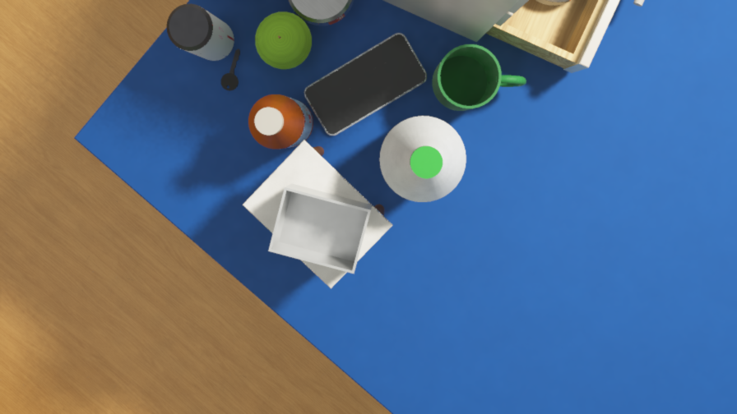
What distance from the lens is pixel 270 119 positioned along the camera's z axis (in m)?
0.85

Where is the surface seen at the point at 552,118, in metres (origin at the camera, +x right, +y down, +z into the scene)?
(0.239, -0.115, 1.027)

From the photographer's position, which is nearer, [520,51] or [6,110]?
[520,51]

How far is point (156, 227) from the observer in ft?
5.58

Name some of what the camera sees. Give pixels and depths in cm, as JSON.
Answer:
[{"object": "phone", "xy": [365, 84], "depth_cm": 102.0}, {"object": "bottle", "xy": [280, 121], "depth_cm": 85.2}, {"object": "mug", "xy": [470, 78], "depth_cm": 102.1}, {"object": "bin", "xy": [320, 227], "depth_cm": 88.7}]

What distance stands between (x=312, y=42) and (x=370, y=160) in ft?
0.56

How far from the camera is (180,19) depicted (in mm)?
894

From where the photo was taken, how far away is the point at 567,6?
1003 mm

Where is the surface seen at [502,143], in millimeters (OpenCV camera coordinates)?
(175, -83, 1032)

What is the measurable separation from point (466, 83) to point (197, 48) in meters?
0.34

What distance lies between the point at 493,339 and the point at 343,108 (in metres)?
0.37

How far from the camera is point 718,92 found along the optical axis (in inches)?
40.11

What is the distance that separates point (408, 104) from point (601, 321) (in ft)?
1.27

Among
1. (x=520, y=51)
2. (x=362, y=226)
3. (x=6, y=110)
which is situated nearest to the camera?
(x=362, y=226)

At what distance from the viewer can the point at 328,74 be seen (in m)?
1.02

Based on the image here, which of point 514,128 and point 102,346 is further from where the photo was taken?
point 102,346

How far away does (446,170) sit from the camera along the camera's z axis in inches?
30.13

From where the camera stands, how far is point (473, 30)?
947mm
